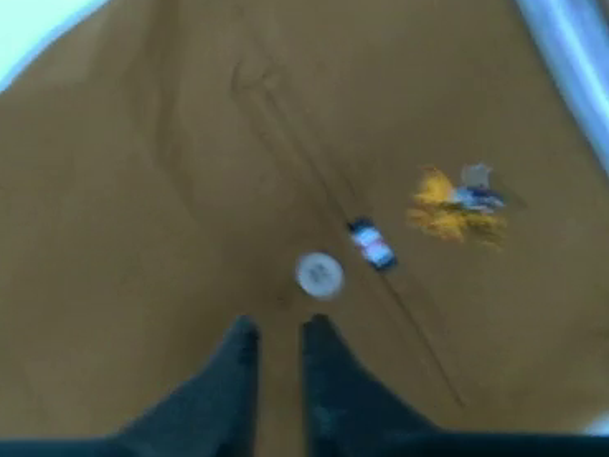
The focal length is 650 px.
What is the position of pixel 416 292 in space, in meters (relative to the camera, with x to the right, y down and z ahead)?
(0.037, 0.022, 0.225)

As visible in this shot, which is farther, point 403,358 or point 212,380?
point 403,358

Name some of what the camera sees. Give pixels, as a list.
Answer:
- cloth [127,207]
- metal rivet [317,274]

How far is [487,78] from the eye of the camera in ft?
0.708

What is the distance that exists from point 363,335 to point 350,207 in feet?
0.147

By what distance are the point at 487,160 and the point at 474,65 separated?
0.031m

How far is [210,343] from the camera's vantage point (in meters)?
0.229

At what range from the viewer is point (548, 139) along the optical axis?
0.716ft

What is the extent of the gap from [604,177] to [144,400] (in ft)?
0.572

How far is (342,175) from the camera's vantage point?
8.66 inches

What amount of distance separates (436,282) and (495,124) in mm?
56

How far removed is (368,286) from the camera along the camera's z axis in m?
0.225

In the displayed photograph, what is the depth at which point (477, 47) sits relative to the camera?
21.4 centimetres

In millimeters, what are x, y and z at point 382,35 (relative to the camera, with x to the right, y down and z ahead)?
(24, -63, 214)

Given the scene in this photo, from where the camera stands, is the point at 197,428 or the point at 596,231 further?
the point at 596,231

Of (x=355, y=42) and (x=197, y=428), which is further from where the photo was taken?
(x=355, y=42)

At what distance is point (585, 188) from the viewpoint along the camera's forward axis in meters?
0.221

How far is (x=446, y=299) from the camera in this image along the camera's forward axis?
0.737 feet
